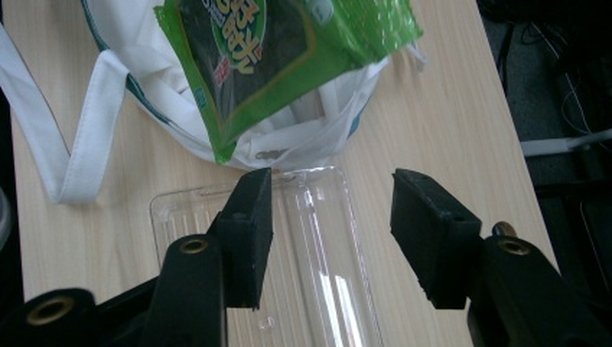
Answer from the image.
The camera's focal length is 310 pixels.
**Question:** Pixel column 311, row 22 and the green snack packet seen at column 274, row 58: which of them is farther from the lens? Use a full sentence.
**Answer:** Comparing the green snack packet seen at column 274, row 58 and pixel column 311, row 22, the more distant object is the green snack packet seen at column 274, row 58.

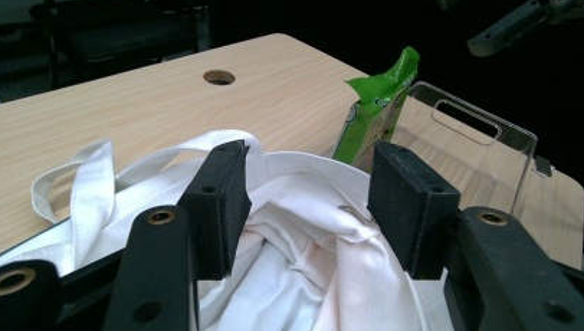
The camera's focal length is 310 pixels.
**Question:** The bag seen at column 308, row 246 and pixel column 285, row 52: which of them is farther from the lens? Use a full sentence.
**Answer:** Comparing pixel column 285, row 52 and the bag seen at column 308, row 246, the more distant object is pixel column 285, row 52.

